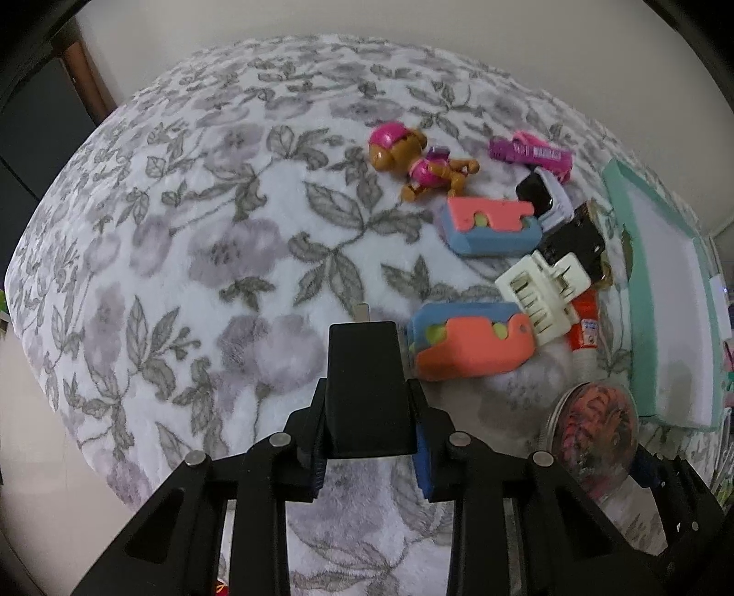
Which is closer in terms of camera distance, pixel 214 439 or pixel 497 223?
pixel 214 439

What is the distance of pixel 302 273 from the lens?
6.60 inches

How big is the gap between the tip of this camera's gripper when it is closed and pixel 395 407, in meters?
0.04

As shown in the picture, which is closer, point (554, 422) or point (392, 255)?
point (554, 422)

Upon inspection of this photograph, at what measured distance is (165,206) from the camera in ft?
0.61

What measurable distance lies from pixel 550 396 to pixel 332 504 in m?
0.15

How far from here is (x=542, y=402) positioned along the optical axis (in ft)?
0.48

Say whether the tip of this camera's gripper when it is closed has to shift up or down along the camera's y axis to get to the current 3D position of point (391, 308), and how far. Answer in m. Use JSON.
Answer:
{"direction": "up", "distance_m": 0.039}

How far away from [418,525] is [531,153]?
292mm

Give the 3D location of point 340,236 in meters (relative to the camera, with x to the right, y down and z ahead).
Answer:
(-0.016, -0.050, 0.176)

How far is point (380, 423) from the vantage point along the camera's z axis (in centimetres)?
8.7

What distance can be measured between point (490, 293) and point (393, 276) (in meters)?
0.06

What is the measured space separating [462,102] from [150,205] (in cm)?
34.1

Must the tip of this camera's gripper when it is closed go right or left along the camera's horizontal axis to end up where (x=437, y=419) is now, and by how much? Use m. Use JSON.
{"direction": "right", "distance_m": 0.024}

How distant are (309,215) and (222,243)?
6.4cm

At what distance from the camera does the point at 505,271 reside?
17.3 cm

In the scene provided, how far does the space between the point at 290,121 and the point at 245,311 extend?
193 mm

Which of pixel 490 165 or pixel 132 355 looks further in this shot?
pixel 490 165

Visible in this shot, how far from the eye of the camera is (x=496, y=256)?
17.6 centimetres

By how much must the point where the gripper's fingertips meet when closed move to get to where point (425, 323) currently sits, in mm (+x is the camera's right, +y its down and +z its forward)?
(30, -31, 11)

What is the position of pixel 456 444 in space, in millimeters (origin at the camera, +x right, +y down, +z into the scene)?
(26, 38, 74)

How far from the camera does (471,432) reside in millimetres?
141

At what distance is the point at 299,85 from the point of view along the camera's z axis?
0.25 metres

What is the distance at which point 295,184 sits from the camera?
190mm

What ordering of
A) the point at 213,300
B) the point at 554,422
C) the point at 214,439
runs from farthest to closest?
1. the point at 213,300
2. the point at 214,439
3. the point at 554,422

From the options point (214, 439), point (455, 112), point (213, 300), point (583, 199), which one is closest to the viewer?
point (214, 439)

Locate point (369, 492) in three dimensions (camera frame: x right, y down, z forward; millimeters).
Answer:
(2, 94, 130)
